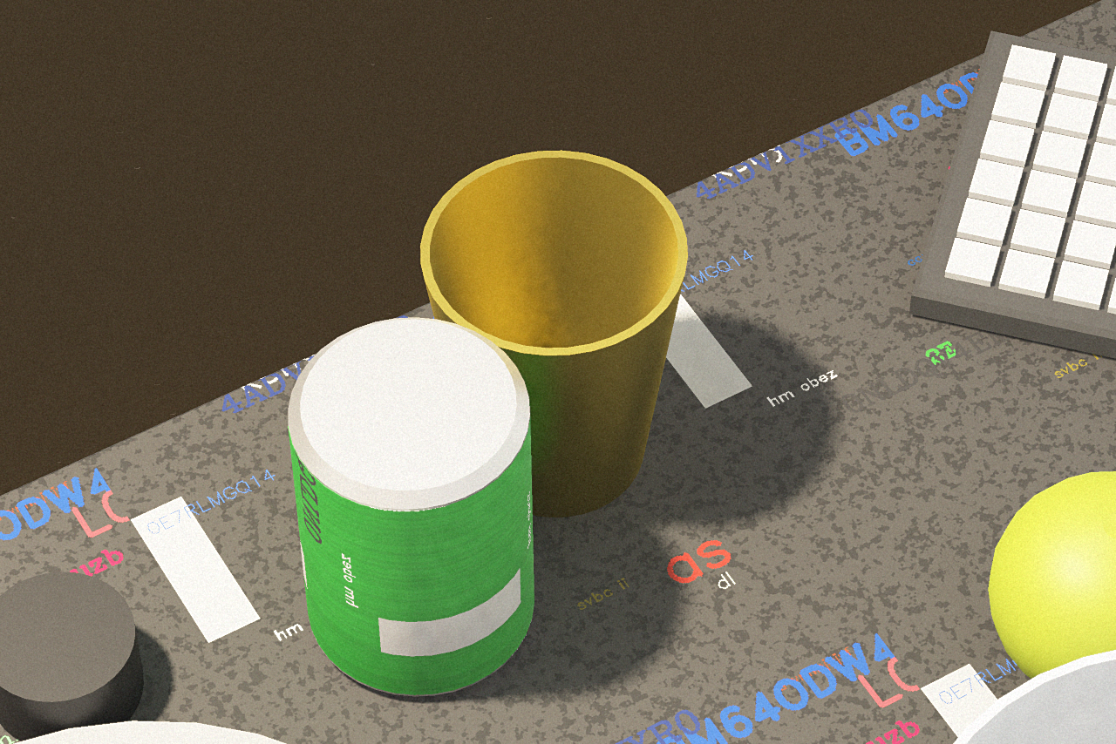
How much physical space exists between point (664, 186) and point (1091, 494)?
1.603 feet

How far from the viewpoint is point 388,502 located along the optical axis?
1.13 m

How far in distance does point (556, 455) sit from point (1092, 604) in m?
0.18

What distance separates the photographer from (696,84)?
1595mm

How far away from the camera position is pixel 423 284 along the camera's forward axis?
159.3cm

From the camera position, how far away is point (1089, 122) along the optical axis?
52.78 inches

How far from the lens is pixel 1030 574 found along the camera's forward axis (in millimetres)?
1170

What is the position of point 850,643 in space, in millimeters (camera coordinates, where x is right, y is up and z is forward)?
(95, -88, 1224)

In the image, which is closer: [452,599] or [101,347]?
[452,599]

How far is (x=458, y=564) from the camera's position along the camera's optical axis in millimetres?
1155

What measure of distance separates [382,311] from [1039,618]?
0.49 m

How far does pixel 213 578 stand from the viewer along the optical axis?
1.24 metres

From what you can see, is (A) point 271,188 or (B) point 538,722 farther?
(A) point 271,188

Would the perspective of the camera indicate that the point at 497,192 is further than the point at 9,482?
No

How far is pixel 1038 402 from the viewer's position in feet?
4.21

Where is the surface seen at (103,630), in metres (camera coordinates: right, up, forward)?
(-0.144, -0.082, 1.194)

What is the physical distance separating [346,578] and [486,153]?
41.7cm

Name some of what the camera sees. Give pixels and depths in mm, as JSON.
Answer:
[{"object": "can", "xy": [414, 504], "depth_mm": 1127}, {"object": "cup", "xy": [566, 287], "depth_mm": 1258}]
